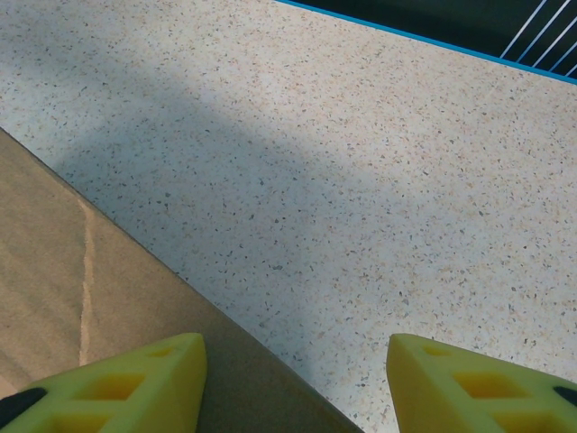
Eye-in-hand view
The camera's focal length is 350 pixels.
range to the point at (300, 78) = 345 mm
lens-to-point at (116, 146) distance = 303 mm
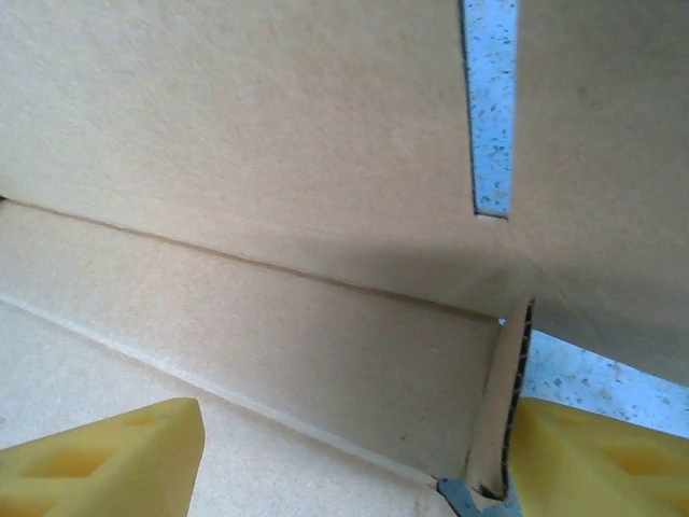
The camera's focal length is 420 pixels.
range to the point at (598, 425) = 74 mm
lens-to-point at (27, 461) distance = 66 mm
